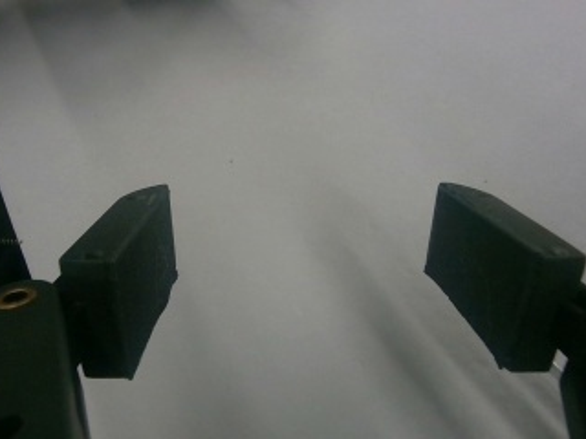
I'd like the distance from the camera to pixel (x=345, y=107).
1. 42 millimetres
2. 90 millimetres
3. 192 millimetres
3
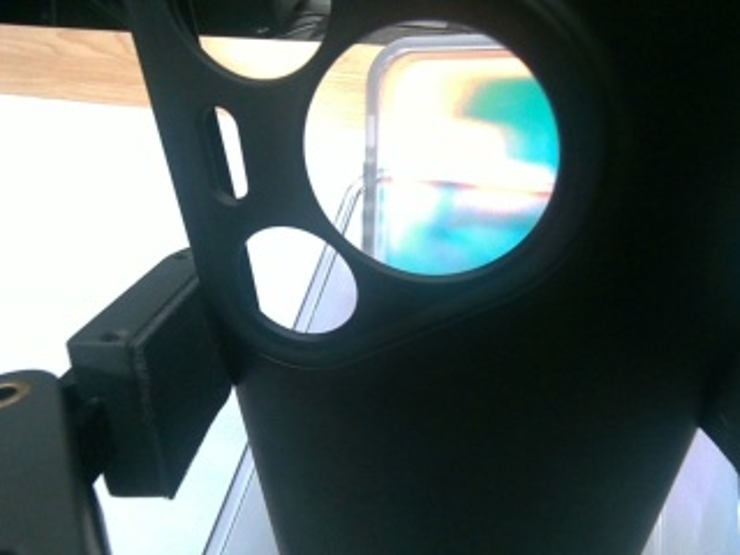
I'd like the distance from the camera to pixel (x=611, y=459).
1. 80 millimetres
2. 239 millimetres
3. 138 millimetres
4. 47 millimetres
1
